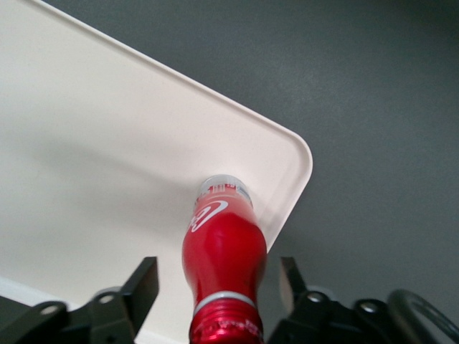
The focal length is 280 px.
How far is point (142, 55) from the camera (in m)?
0.246
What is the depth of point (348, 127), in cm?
27.6
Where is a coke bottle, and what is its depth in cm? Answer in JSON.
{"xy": [220, 265], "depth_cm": 12.6}
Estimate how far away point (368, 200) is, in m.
0.293
